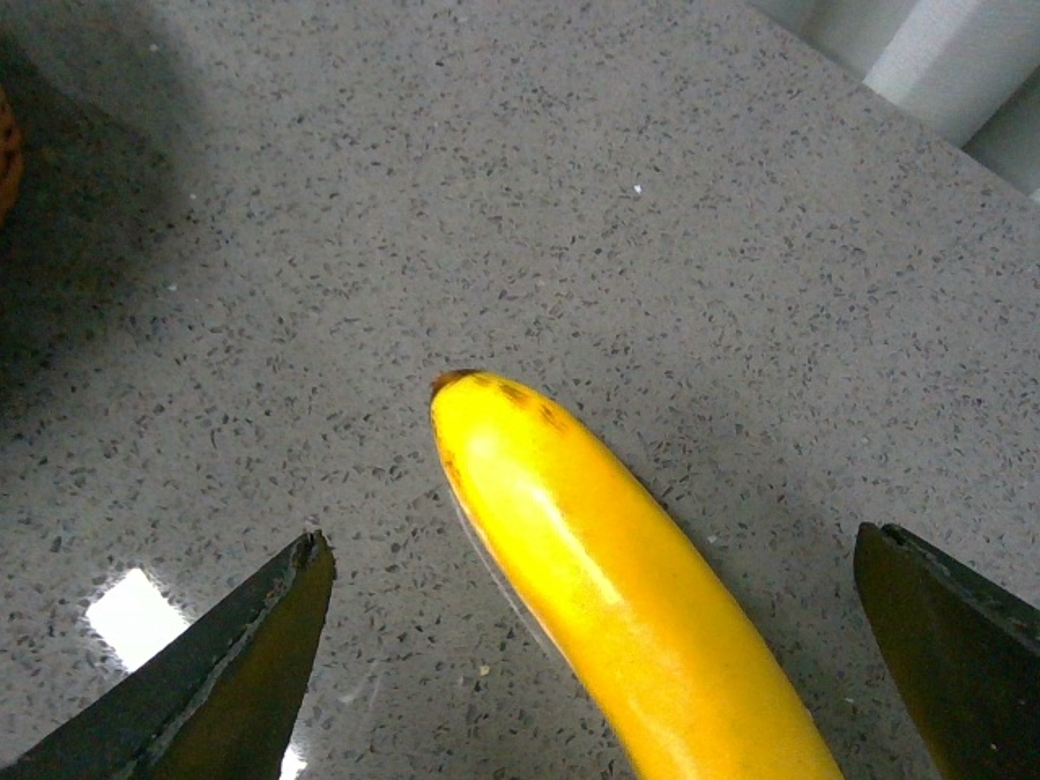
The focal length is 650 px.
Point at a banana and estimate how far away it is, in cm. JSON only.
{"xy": [691, 689], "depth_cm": 11.4}
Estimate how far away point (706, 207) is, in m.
0.20
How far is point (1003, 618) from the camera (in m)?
0.07
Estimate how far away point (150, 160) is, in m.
0.20
